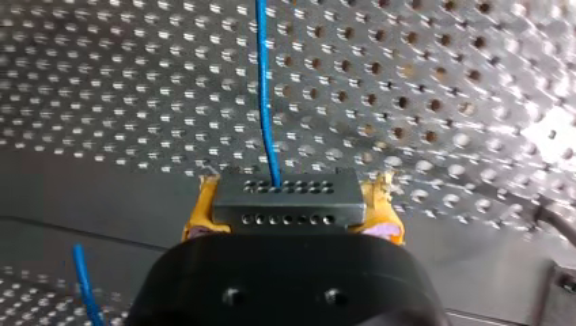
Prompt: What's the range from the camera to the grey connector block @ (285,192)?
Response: 0.117 metres

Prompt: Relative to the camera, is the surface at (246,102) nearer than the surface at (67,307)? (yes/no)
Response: yes

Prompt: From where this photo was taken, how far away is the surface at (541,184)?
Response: 0.259 metres

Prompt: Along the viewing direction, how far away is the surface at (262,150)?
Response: 0.300 metres

